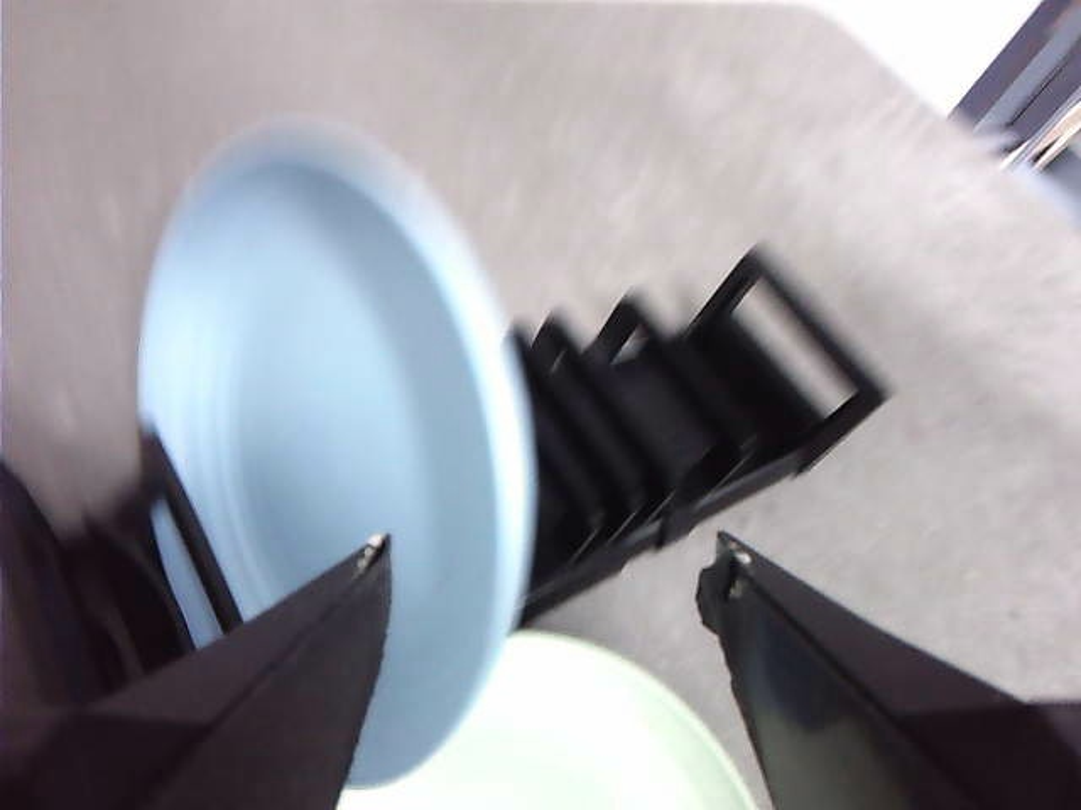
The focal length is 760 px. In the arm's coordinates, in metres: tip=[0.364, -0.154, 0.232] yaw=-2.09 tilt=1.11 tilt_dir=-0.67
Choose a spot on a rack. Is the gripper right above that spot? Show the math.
Rack: at (710, 407)
Going straight down, the gripper lands at: (441, 753)
Error right in the picture: about 0.125 m
Error up in the picture: about 0.187 m
Picture right, in the arm's axes = (cos(yaw), sin(yaw)) = (cos(-2.09), sin(-2.09)) = (-0.496, -0.868)
Picture up, in the arm's axes = (-sin(yaw), cos(yaw)) = (0.868, -0.496)
Move = error right * picture right + error up * picture up = 0.125 * (-0.496, -0.868) + 0.187 * (0.868, -0.496) = (0.100, -0.201) m
Goal = tip + move = (0.364, -0.154) + (0.100, -0.201) = (0.464, -0.355) m
Length of the move = sqrt(0.100^2 + (-0.201)^2) = 0.225 m
Lined up (within 0.02 m)? 0.225 >= 0.02, so no
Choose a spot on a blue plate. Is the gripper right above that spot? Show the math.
Blue plate: at (323, 424)
Going straight down, the gripper lands at: (441, 753)
Error right in the picture: about -0.052 m
Error up in the picture: about 0.114 m
Picture right, in the arm's axes = (cos(yaw), sin(yaw)) = (cos(-2.09), sin(-2.09)) = (-0.496, -0.868)
Picture up, in the arm's axes = (-sin(yaw), cos(yaw)) = (0.868, -0.496)
Move = error right * picture right + error up * picture up = -0.052 * (-0.496, -0.868) + 0.114 * (0.868, -0.496) = (0.125, -0.011) m
Goal = tip + move = (0.364, -0.154) + (0.125, -0.011) = (0.489, -0.165) m
Length of the move = sqrt(0.125^2 + (-0.011)^2) = 0.125 m
Lined up (within 0.02 m)? 0.125 >= 0.02, so no
